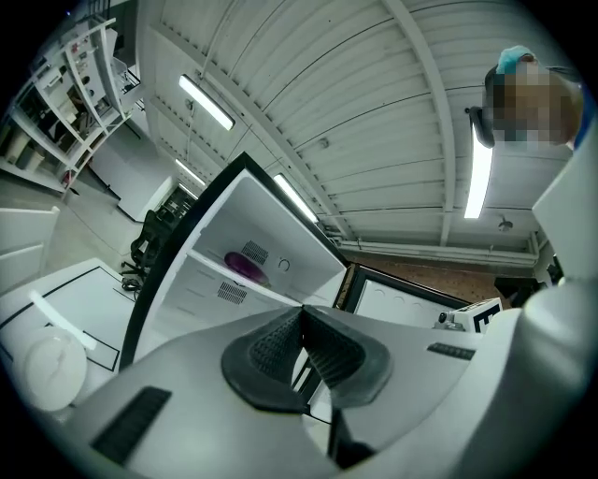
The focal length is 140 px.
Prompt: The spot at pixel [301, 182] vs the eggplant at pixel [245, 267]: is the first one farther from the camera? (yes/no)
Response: Yes

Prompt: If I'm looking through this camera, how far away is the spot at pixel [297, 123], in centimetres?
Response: Estimated at 158.4 centimetres.

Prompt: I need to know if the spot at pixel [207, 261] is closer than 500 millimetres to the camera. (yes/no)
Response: Yes

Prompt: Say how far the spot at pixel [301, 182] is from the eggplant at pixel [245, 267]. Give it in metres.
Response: Close to 2.323 metres.

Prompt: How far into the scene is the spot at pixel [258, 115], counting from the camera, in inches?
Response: Estimated at 60.9 inches.

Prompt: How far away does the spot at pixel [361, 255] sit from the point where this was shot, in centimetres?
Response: Roughly 303.1 centimetres.

